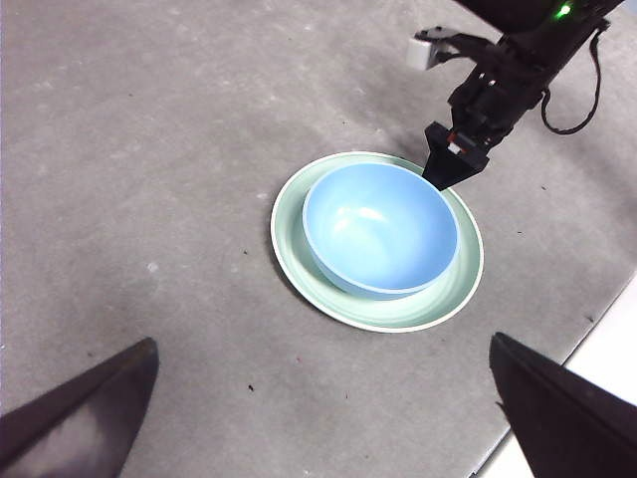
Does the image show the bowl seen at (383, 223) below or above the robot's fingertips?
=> above
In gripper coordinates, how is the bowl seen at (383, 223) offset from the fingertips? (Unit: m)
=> right by 0.057 m / down by 0.073 m / forward by 0.326 m
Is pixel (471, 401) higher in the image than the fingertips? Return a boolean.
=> false
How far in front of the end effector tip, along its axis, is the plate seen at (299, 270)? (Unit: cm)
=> ~26.1 cm
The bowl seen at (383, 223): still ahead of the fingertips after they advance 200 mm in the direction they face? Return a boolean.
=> true
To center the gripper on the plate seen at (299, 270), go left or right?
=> left
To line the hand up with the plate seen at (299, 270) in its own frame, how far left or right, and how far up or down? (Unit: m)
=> left by 0.025 m / down by 0.095 m
